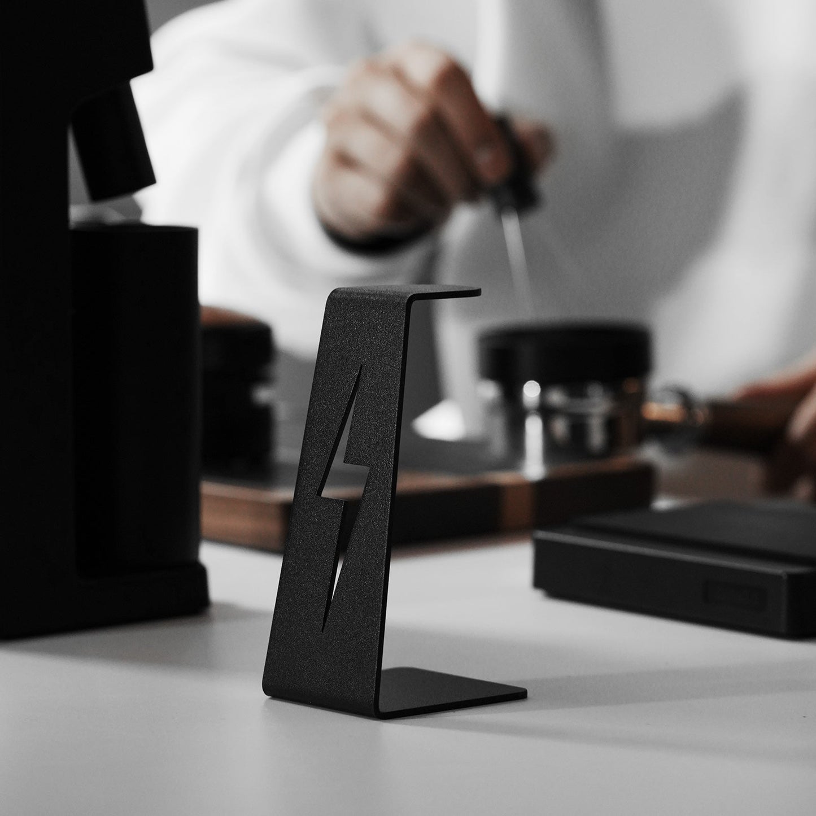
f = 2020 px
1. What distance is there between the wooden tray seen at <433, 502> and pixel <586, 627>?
14.8 cm or so.
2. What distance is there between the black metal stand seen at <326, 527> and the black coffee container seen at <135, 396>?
11.9 cm or so.
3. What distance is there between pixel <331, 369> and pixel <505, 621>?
14.5 cm or so.
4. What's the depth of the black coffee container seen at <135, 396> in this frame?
68.6 cm.
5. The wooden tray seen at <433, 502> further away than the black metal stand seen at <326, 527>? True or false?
true
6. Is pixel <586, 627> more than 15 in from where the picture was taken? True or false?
true
